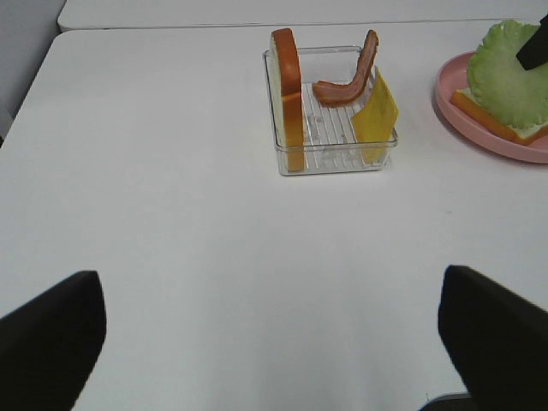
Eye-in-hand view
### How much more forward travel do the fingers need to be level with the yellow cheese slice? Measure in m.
0.391

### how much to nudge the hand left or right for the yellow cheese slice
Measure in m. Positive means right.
0.125

